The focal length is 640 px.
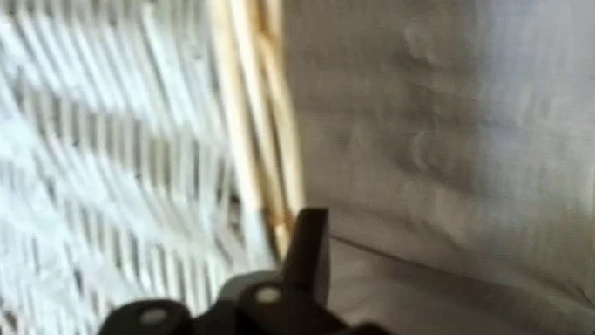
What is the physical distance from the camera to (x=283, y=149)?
157 mm

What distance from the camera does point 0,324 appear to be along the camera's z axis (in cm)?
47.5

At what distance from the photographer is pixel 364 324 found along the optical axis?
0.321 ft

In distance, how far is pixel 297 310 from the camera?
111 millimetres

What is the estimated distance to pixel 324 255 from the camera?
0.458 ft
